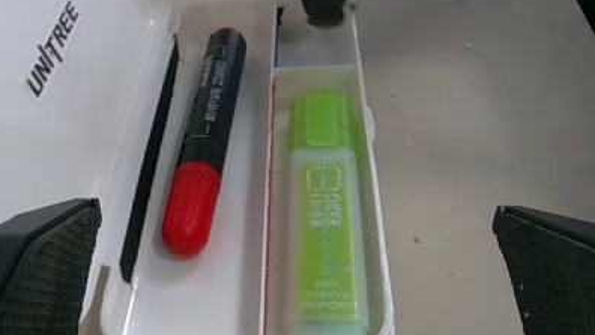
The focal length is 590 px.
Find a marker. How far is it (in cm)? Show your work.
Position in the image: (199, 144)
Endpoints: (184, 137), (228, 148)
Apparent span = √((228 - 184)² + (148 - 137)²) = 45 px
Actual span ≈ 1.7 cm
Depth = focal length × actual span / apparent span = 590 × 1.7 / 45 = 22.3 cm
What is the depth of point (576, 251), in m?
0.079
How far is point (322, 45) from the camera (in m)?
0.261
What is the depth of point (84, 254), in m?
0.097
